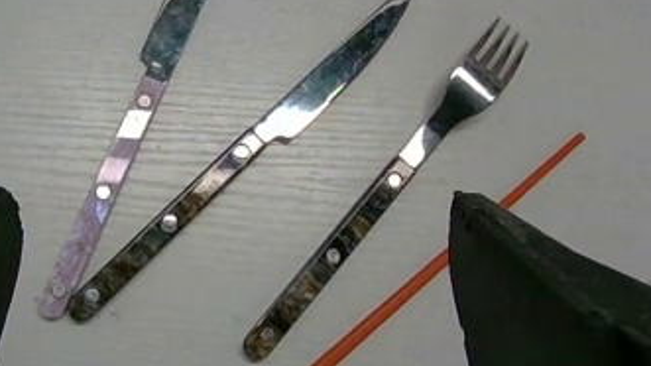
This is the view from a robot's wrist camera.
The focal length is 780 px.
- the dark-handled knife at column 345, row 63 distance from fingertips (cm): 23.9
